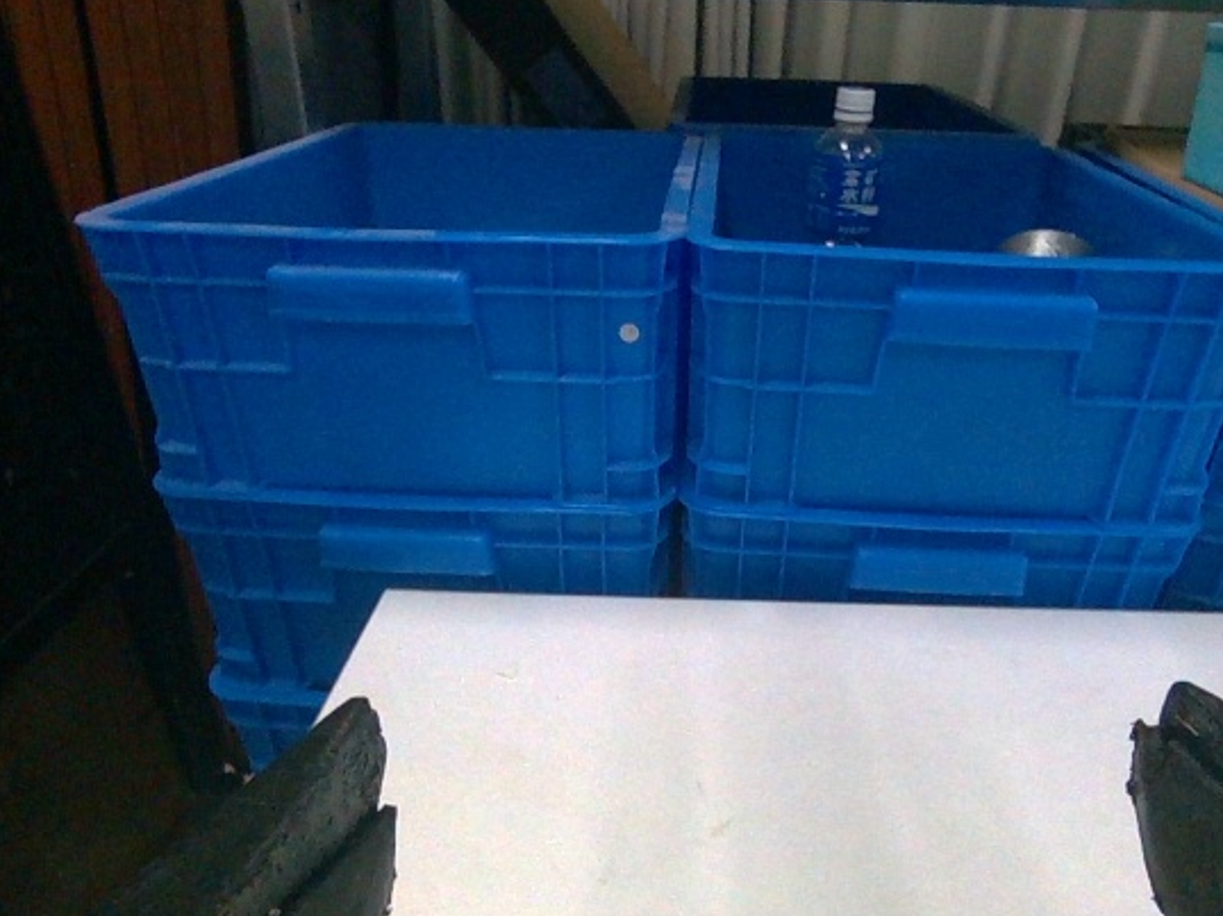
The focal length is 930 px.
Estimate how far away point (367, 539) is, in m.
0.543
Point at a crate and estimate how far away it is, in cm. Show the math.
Location: (392, 310)
Opposite edges: (118, 298), (679, 320)
Apparent span = sqrt((679 - 118)^2 + (320 - 298)^2) = 561 px
Real span ≈ 29.9 cm
Distance from the camera = focal length * real span / apparent span = 930 * 29.9 / 561 = 49.6 cm
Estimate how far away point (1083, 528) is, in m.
0.542
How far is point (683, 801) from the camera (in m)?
0.423
